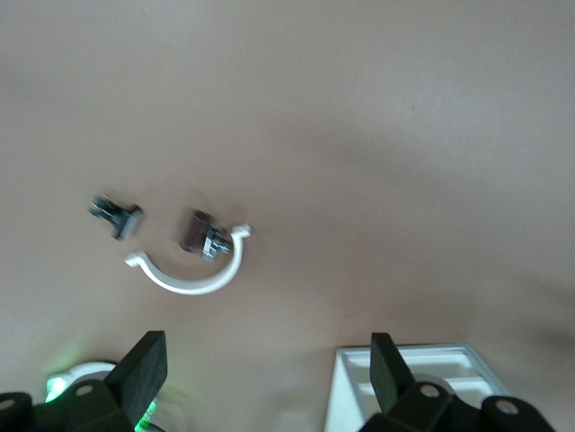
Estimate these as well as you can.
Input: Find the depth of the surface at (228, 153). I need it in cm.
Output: 50.7 centimeters
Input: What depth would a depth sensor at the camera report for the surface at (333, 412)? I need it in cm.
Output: 70.8 centimeters
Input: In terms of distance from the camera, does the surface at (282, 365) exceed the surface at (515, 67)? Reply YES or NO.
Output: YES
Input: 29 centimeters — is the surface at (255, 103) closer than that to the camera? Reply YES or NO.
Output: NO
